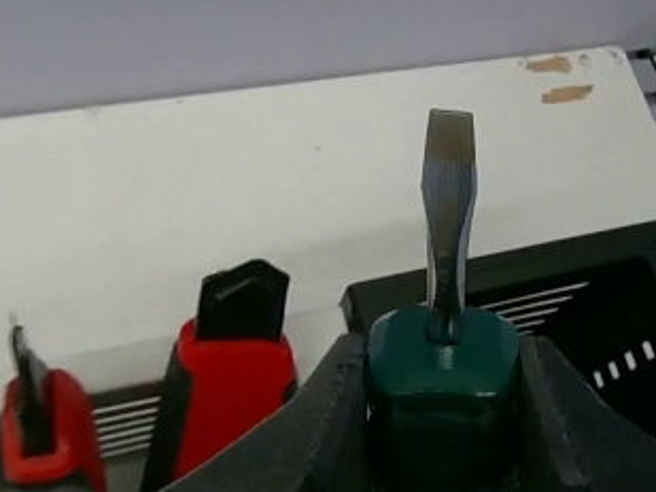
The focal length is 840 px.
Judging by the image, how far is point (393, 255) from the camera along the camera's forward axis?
371 mm

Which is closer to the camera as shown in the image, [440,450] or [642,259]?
[440,450]

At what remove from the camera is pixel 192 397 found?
196mm

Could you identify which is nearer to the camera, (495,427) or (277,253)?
(495,427)

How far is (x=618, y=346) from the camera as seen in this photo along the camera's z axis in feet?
0.86

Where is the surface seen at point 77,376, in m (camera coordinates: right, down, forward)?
(-0.058, 0.031, 0.207)

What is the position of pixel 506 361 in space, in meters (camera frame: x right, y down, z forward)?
(0.027, 0.018, 0.125)

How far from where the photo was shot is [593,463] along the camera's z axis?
8.5 centimetres

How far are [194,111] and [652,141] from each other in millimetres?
230

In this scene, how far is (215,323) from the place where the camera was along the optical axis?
19.4cm

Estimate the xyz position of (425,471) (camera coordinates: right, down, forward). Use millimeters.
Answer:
(15, 33, 123)

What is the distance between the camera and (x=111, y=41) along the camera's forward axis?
34.1 cm

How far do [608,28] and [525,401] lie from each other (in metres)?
0.36

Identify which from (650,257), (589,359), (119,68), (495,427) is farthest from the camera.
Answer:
(119,68)

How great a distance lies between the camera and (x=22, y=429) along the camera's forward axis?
17.3 centimetres

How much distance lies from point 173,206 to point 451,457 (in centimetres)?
26.2

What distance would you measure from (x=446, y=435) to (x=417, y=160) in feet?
0.92

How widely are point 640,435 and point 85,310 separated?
28.2 centimetres

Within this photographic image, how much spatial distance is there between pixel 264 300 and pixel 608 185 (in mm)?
262

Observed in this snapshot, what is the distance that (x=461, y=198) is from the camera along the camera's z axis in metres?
0.12

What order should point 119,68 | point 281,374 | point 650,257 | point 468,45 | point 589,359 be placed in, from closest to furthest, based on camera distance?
point 281,374
point 650,257
point 589,359
point 119,68
point 468,45

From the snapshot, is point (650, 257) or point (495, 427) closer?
point (495, 427)

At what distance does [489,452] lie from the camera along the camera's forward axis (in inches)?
4.79
